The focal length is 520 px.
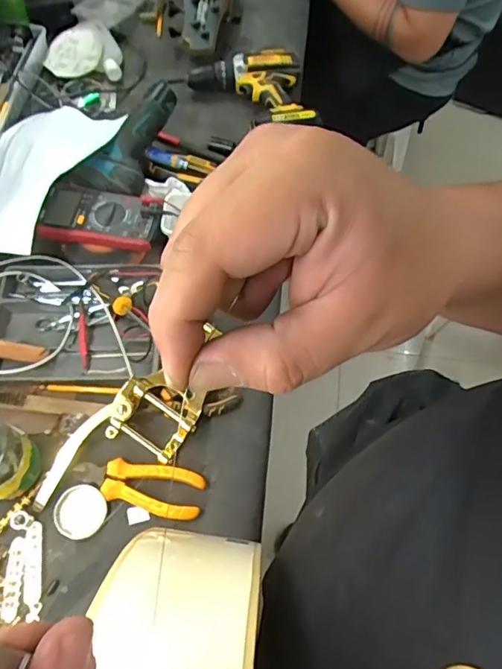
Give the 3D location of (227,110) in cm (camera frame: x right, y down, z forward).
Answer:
(-4.1, -39.1, 91.0)

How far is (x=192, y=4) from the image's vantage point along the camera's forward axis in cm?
98.7

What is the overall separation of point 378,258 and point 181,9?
1034 mm

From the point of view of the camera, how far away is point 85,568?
59.4cm

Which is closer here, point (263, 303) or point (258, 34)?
point (263, 303)

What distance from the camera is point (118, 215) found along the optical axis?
742 mm

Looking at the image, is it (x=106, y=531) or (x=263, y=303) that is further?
(x=106, y=531)

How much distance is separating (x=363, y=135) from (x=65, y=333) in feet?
3.258

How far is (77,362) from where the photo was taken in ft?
2.248

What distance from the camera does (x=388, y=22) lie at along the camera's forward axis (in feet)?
3.780

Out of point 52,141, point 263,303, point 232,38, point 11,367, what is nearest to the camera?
point 263,303

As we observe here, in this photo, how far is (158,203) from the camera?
0.751m

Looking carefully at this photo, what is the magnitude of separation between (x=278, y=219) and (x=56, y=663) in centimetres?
15.1

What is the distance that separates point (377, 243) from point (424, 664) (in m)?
0.179

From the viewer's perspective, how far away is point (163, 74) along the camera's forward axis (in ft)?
3.210

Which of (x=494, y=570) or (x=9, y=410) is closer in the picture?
(x=494, y=570)

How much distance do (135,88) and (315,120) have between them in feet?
1.262

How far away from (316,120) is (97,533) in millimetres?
673

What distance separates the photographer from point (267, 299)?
7.25 inches

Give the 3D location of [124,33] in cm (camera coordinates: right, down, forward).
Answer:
(-24.8, -59.2, 102.3)

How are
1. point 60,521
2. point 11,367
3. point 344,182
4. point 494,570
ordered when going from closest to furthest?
point 344,182, point 494,570, point 60,521, point 11,367

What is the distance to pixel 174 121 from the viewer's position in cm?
88.3

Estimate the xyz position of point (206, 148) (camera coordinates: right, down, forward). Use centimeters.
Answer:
(-7.4, -30.9, 86.5)
